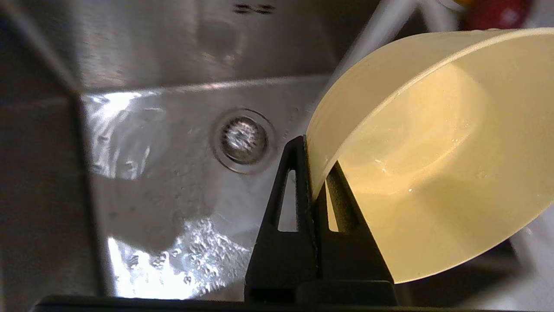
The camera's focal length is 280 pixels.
Input: How wide is the drain strainer located at (243,135), for grasping purposes? Report lengths in centimetres. Return JSON.
Output: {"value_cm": 11.2}
Input: Let me check the distance from the drain strainer located at (243,135) to the yellow bowl located at (431,122). Report lengths in centimetres. Return JSON.
Output: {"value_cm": 37.6}
